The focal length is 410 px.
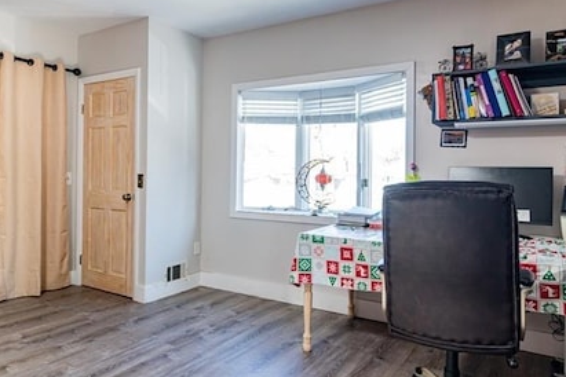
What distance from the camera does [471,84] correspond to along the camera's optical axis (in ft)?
8.59

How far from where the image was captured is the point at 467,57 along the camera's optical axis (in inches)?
106

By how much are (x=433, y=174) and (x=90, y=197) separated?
3.18 meters

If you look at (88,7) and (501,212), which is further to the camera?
(88,7)

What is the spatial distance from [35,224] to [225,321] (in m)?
1.98

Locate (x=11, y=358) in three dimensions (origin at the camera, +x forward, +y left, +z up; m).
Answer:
(2.52, 1.64, -1.02)

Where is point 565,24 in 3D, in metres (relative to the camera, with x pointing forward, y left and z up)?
(2.54, -1.78, 1.04)

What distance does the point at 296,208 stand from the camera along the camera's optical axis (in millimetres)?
3993

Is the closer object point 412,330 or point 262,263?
point 412,330

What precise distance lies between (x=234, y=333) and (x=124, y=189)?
1.71 meters

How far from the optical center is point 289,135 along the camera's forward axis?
13.6ft

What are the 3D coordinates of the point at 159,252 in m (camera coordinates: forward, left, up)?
(3.74, 1.13, -0.57)

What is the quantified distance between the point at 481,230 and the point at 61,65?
12.8 ft

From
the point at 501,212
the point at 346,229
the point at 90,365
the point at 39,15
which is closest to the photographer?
the point at 501,212

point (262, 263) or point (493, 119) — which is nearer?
point (493, 119)

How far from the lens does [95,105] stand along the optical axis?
3964 mm

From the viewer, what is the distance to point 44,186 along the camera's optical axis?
12.6ft

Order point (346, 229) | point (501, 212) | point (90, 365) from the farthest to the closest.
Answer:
point (346, 229), point (90, 365), point (501, 212)

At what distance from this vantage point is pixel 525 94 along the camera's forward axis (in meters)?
2.61

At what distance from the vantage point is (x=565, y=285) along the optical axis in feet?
6.54

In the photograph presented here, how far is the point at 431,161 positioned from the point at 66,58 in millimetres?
3556

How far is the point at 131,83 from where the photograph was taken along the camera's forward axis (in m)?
3.68

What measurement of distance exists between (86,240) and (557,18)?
430 cm
